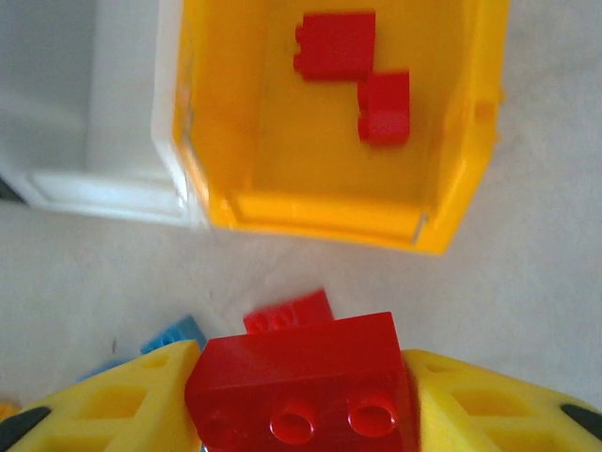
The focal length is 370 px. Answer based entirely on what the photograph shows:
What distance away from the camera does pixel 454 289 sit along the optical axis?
0.676 feet

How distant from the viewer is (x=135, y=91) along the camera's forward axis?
241 millimetres

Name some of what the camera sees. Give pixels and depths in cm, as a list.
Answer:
- yellow-orange plastic bin (451, 141): 14.6 cm
- red plastic studded brick (301, 372): 7.5 cm

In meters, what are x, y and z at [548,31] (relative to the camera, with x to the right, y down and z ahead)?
(0.131, -0.101, 0.190)

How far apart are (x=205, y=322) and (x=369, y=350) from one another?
182 mm

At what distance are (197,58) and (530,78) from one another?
0.169 metres

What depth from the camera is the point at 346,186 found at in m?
0.213

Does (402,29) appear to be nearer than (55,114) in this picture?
Yes

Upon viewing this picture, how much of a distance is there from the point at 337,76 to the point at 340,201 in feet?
0.254

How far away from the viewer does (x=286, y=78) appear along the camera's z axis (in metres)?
0.216

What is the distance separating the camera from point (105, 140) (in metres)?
0.248

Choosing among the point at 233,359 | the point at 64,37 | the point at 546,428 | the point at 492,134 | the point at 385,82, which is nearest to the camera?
the point at 546,428

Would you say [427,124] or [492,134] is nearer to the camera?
[492,134]

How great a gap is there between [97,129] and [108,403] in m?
0.229

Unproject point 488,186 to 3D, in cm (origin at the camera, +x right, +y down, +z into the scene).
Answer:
(10.4, -2.2, 20.0)

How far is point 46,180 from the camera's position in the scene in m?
0.206

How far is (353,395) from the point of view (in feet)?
0.239

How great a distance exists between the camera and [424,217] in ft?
0.537
